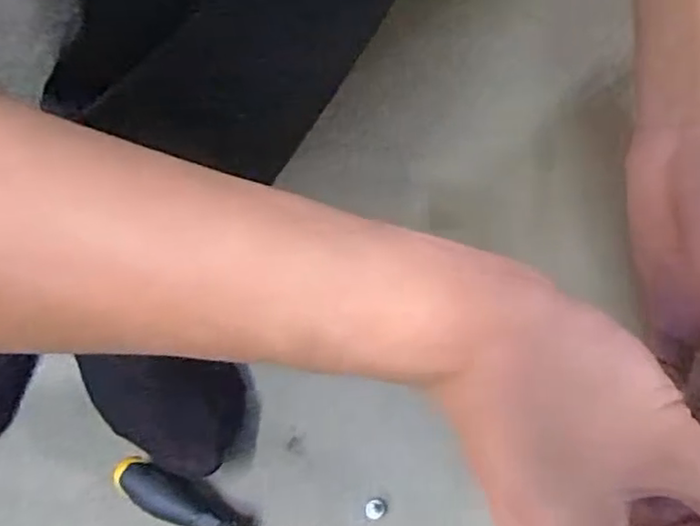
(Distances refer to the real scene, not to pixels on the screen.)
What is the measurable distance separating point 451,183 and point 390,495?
0.774 feet

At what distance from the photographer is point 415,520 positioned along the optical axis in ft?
1.192

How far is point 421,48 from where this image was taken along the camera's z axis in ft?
1.322

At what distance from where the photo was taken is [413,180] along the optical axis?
48.1cm

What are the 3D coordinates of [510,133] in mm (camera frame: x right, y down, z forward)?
(120, -94, 447)

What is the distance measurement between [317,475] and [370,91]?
0.858ft

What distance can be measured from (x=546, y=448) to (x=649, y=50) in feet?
0.494

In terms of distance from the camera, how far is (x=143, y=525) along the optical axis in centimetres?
38.3

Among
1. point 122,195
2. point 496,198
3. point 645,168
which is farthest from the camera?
point 496,198

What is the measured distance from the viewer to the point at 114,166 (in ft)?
0.626

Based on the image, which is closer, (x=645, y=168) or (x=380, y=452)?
(x=645, y=168)

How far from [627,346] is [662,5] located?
0.128 meters

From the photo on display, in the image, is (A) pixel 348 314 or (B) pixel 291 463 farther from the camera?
(B) pixel 291 463

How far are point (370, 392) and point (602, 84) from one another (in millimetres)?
255

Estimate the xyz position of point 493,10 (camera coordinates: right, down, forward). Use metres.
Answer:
(0.088, -0.149, 0.366)

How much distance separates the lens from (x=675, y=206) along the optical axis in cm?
20.1

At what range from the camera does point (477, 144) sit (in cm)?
46.0

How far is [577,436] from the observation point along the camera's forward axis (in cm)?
15.9

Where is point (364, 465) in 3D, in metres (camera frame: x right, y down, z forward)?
(0.012, 0.129, 0.387)

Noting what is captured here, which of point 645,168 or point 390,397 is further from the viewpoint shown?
point 390,397

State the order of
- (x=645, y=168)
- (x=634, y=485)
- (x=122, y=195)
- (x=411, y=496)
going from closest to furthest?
(x=634, y=485) < (x=122, y=195) < (x=645, y=168) < (x=411, y=496)

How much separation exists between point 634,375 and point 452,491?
0.766ft

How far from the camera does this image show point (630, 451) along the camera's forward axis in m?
0.159
